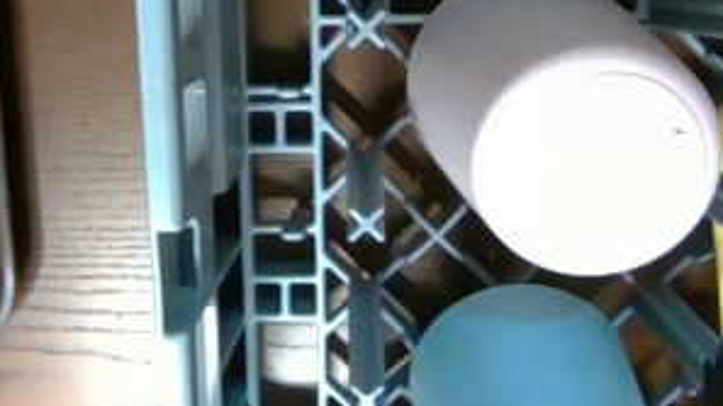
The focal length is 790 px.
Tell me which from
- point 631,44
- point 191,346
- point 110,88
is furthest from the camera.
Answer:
point 110,88

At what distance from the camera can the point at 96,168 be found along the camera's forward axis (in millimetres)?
311

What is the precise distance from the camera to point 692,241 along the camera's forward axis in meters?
0.305

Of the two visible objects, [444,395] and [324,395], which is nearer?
[444,395]

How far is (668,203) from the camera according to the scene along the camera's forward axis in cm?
18.5

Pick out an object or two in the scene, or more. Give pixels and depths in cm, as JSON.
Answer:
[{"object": "white-pink cup", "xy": [575, 122], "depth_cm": 17.9}, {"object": "rack", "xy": [256, 171], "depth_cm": 30.2}]

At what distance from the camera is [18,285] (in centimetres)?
32.5

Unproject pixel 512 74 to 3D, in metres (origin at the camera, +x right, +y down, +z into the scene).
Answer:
(0.034, -0.029, 0.180)

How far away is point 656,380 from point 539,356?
0.348 feet

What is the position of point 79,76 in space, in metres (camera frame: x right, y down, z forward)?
(-0.111, -0.049, 0.299)

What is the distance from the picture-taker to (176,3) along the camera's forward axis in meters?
0.202

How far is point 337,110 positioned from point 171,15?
0.106 metres

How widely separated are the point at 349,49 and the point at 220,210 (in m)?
0.076

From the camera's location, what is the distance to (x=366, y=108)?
298mm

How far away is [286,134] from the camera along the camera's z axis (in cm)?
29.3

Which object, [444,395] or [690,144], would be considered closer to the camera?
[690,144]

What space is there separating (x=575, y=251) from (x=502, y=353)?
0.071 meters

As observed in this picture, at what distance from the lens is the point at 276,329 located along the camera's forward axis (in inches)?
12.57
